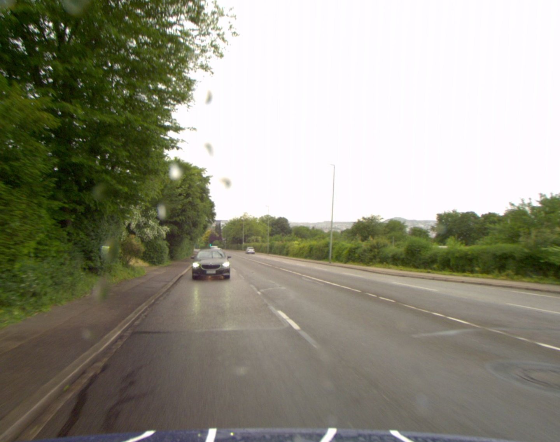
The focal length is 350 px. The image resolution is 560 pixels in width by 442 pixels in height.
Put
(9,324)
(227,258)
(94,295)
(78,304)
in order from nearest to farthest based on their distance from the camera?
(9,324), (78,304), (94,295), (227,258)

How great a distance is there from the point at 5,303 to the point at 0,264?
73 cm

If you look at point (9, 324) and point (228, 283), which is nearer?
point (9, 324)

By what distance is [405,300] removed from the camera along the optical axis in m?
9.51

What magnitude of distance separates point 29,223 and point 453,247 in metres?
22.9

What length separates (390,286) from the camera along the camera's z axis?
1275 cm

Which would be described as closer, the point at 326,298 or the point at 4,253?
the point at 4,253

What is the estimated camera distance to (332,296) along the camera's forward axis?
1002 centimetres

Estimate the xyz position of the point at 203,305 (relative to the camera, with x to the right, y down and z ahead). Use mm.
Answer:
(-2230, 2408, 9762)

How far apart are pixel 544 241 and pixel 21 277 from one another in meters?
21.3

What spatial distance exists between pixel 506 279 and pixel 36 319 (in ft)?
62.1

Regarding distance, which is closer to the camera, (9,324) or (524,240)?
(9,324)

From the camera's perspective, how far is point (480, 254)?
2162 cm

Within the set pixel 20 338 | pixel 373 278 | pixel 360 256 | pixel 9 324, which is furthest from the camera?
pixel 360 256

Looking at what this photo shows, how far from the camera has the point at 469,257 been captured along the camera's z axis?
881 inches

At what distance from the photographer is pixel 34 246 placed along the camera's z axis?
6716 millimetres

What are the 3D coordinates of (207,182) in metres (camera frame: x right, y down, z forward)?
(-11.54, -5.80, 53.45)

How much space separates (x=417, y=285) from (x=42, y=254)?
12.1 meters

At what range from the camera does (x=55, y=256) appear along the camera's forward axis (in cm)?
823

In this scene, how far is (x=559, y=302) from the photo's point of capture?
11.1m

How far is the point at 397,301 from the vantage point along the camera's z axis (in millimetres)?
9342

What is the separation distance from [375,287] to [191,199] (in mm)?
25521

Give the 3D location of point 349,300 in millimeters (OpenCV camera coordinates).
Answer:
(1662, 2049, 9399)
